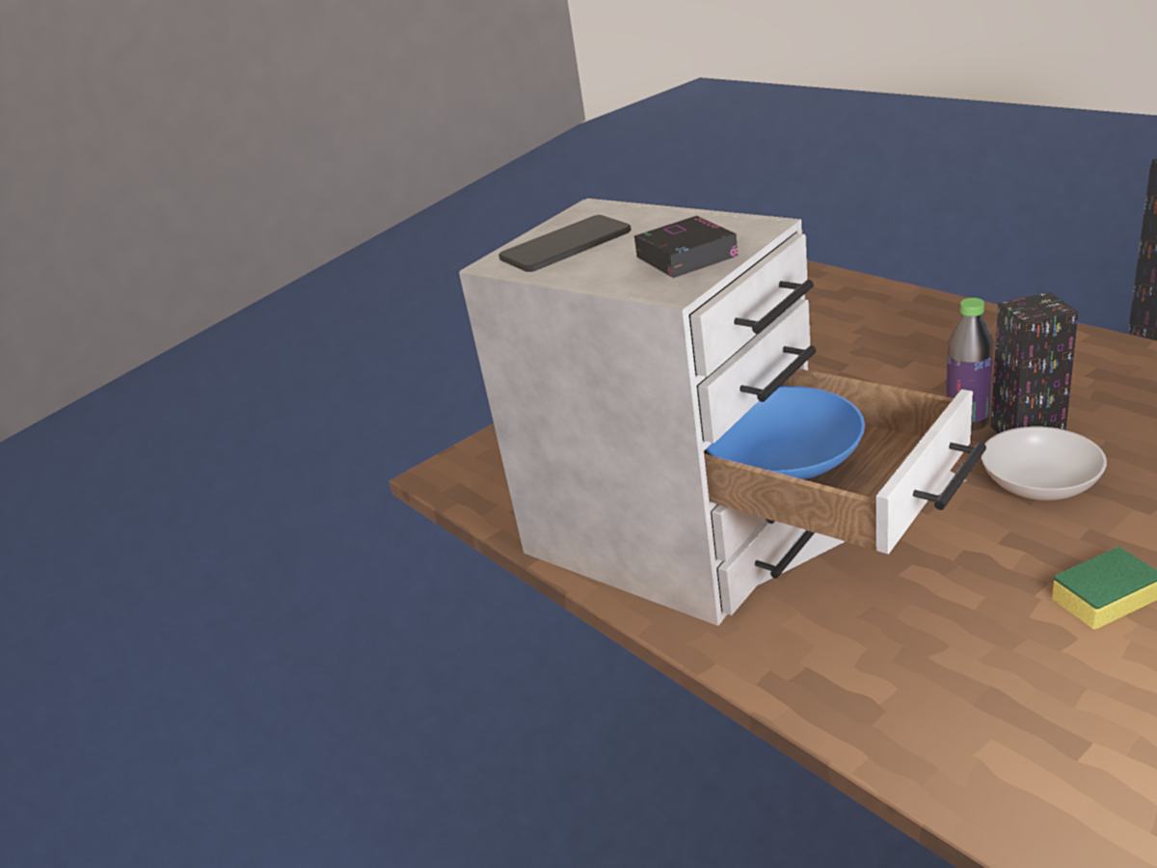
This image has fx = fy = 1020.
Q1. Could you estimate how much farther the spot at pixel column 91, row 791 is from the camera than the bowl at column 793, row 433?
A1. The spot at pixel column 91, row 791 is more remote from the camera than the bowl at column 793, row 433 by 1.09 metres.

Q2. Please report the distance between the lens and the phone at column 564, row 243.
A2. The phone at column 564, row 243 lies at roughly 1.19 metres from the camera.

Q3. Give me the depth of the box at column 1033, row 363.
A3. The camera is separated from the box at column 1033, row 363 by 1.35 metres.

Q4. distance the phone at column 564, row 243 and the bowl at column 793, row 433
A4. Going straight from the phone at column 564, row 243 to the bowl at column 793, row 433 covers 0.35 metres.

